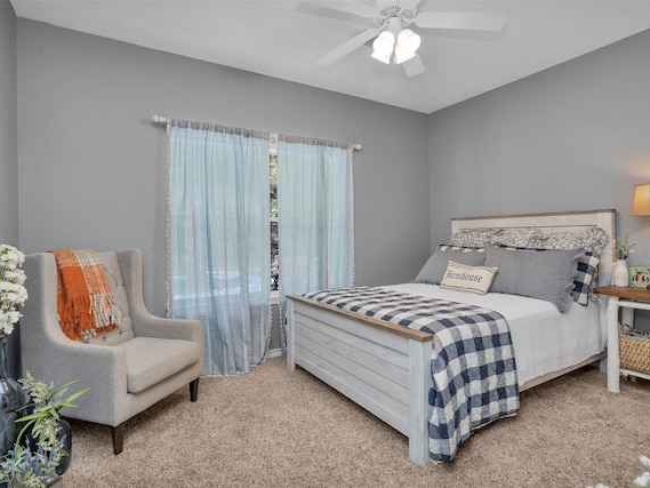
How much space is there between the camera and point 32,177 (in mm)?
2585

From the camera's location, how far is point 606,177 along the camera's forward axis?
298 centimetres

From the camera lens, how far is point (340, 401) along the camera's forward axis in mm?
2529

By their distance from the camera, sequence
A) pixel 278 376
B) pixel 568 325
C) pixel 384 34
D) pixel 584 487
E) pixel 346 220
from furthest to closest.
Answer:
1. pixel 346 220
2. pixel 278 376
3. pixel 568 325
4. pixel 384 34
5. pixel 584 487

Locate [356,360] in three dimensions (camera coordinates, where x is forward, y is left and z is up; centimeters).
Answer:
(233, -20, -73)

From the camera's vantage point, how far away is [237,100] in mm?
3332

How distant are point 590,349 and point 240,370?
270 cm

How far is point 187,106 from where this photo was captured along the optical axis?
3.12 metres

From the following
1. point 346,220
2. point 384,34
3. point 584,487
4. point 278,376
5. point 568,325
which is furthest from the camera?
point 346,220

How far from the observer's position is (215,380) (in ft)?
9.81

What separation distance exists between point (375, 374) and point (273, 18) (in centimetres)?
241

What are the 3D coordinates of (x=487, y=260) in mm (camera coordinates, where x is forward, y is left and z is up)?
(3167, -1391, -137)

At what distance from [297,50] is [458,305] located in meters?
2.29

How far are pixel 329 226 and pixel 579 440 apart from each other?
8.22ft

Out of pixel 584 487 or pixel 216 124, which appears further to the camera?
pixel 216 124

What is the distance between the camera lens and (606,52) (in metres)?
2.95

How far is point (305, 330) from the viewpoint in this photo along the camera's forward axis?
2.95 metres

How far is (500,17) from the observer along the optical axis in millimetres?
1950

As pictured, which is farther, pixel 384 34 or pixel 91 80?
pixel 91 80

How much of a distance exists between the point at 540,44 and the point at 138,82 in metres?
3.13

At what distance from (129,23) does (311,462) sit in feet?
9.87

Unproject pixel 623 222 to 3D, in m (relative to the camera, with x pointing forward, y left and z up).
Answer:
(2.88, -2.35, 0.17)

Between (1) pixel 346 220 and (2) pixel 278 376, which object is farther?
(1) pixel 346 220
